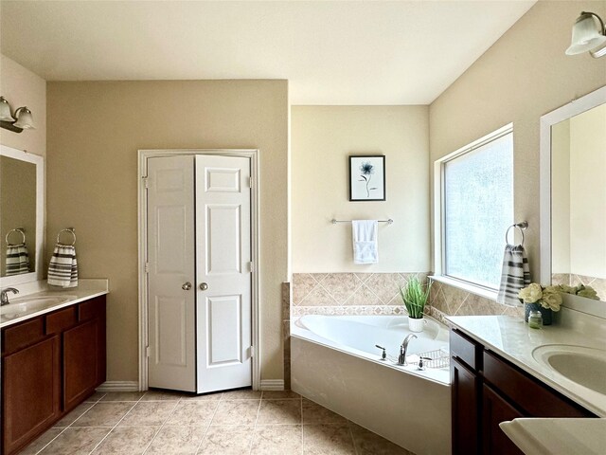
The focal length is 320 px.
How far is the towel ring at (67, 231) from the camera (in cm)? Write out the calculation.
Edges: (56, 237), (76, 237)
Physical span ≈ 16.2 cm
Apparent span = 76 - 56 = 20 px
Distance from the camera = focal length · physical span / apparent span = 320 · 16.2 / 20 = 259.2 cm
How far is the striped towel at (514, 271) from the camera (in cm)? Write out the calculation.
Edges: (520, 244), (512, 306)
Physical span ≈ 36.4 cm
Apparent span = √((520 - 512)² + (306 - 244)²) = 63 px
Distance from the camera = focal length · physical span / apparent span = 320 · 36.4 / 63 = 184.9 cm
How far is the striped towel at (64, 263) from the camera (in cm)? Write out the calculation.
Edges: (62, 244), (62, 287)
Physical span ≈ 34.4 cm
Apparent span = 287 - 244 = 43 px
Distance from the camera = focal length · physical span / apparent span = 320 · 34.4 / 43 = 256.0 cm
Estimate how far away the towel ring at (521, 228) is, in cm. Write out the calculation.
Edges: (521, 221), (522, 245)
Physical span ≈ 15.0 cm
Apparent span = √((522 - 521)² + (245 - 221)²) = 24 px
Distance from the camera = focal length · physical span / apparent span = 320 · 15.0 / 24 = 200.0 cm
